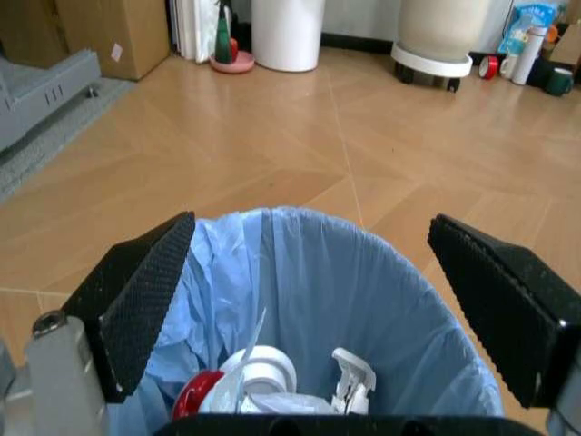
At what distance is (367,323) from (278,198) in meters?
0.496

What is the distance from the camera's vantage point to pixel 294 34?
1.360m

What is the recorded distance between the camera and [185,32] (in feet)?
4.490

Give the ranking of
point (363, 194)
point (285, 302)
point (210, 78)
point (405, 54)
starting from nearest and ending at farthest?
point (285, 302)
point (363, 194)
point (210, 78)
point (405, 54)

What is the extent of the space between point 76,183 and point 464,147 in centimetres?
122.1

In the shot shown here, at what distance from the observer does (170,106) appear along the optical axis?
3.475 ft

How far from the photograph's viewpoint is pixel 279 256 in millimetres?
296

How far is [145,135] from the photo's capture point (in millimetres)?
905

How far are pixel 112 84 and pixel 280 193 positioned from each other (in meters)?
0.852

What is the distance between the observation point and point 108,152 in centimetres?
82.9

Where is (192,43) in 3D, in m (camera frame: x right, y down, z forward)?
(-0.457, -0.619, 1.370)

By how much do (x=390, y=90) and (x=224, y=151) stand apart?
0.918 metres

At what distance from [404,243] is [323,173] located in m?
0.280

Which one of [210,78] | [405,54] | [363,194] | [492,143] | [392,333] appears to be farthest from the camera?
[405,54]

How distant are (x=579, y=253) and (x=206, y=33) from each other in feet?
4.775

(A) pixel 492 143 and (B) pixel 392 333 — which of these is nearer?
(B) pixel 392 333

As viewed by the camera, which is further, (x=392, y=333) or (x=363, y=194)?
(x=363, y=194)

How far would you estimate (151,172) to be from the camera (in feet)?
2.561

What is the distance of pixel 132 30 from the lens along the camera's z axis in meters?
1.115

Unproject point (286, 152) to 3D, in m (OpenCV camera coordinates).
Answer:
(-0.008, -0.156, 0.914)

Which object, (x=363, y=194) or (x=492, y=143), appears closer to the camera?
(x=363, y=194)

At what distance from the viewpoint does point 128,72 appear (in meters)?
1.162

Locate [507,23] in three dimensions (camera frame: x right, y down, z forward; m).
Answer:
(1.335, -0.898, 1.777)
